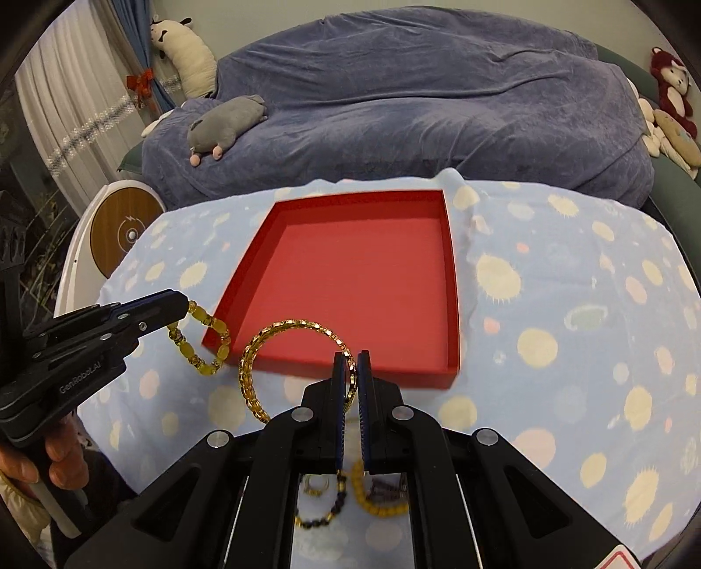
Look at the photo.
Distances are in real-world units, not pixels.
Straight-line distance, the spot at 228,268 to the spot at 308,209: 15 centimeters.
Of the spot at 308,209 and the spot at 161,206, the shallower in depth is the spot at 308,209.
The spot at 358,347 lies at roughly 26 centimeters from the camera.
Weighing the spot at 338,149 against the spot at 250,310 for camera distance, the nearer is the spot at 250,310.
